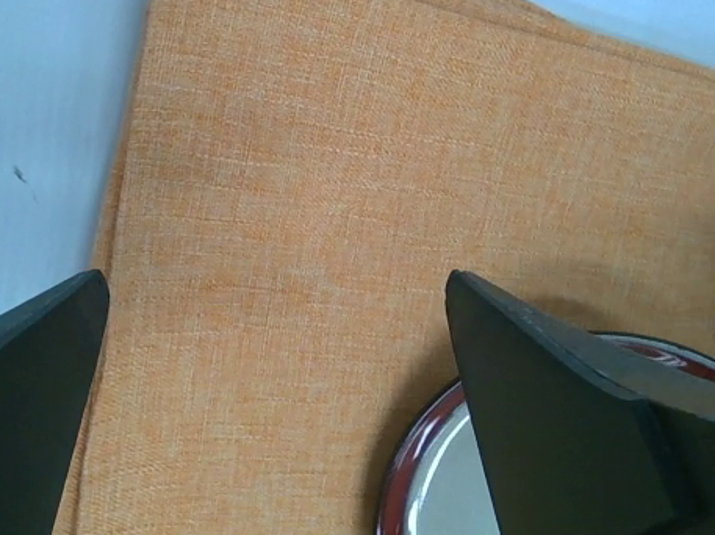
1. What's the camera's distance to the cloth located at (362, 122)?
About 26.5cm
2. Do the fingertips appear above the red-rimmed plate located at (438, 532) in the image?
Yes
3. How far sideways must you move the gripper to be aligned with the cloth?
Right by 3.7cm
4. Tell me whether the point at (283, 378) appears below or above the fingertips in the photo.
Below
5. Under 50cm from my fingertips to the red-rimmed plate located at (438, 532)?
Yes
